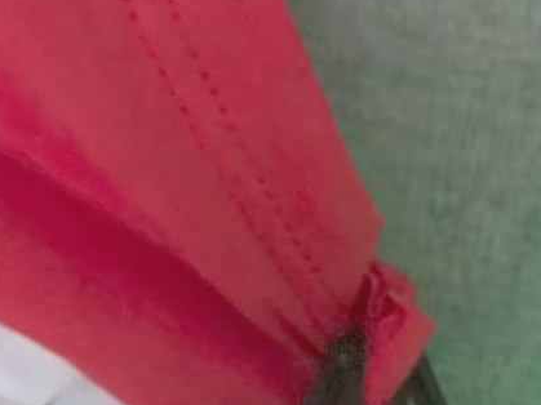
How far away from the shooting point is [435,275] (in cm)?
9.8

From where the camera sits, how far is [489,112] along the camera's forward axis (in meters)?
0.089

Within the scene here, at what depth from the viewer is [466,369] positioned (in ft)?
0.324

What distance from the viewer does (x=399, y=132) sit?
0.095 meters

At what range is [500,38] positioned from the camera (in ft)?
0.281

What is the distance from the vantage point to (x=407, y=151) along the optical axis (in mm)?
95
